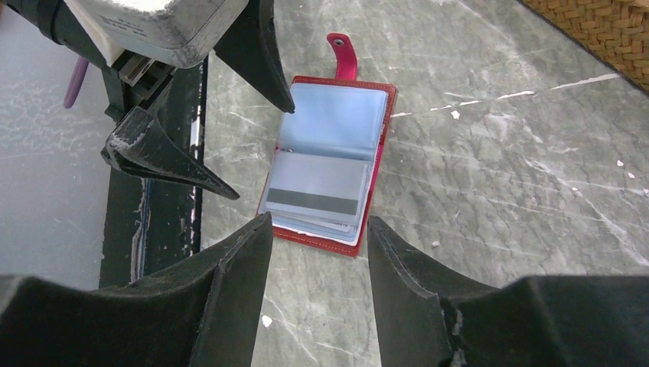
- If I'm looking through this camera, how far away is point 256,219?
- 14 cm
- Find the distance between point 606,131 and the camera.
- 25 cm
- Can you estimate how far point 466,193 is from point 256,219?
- 19 cm
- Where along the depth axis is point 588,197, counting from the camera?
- 24 cm
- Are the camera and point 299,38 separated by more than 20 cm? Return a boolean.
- true
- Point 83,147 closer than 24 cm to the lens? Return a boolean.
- false
